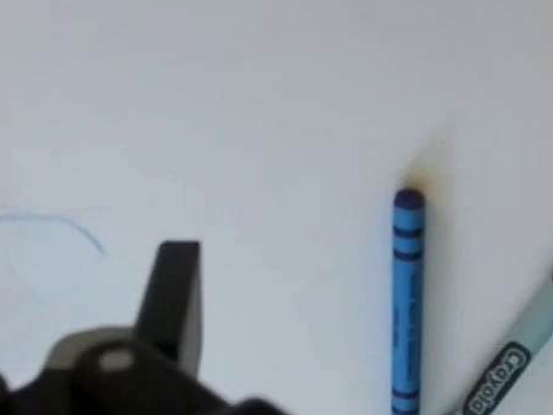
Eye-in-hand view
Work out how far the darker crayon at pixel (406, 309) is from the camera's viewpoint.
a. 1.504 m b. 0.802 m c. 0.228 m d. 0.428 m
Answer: c
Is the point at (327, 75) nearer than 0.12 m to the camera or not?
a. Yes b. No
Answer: b
